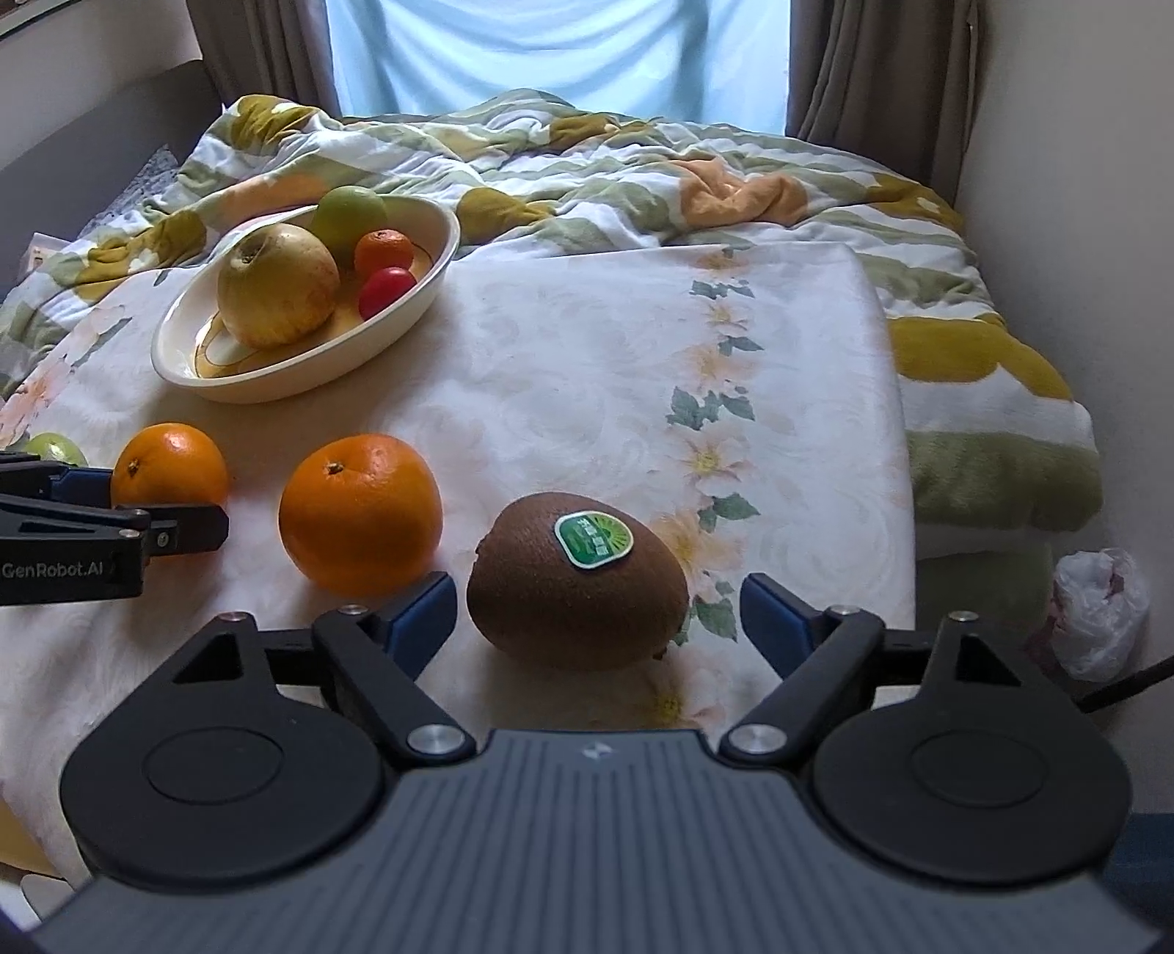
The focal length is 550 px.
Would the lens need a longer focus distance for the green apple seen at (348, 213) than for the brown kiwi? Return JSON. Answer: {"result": "yes"}
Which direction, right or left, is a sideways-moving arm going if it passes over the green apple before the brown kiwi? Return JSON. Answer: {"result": "right"}
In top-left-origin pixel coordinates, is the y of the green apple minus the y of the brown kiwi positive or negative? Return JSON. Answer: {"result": "negative"}
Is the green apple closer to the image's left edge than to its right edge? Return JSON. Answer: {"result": "yes"}
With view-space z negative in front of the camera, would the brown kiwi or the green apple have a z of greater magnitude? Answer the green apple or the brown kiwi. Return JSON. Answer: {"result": "the green apple"}
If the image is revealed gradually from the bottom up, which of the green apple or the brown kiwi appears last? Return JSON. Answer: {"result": "the green apple"}
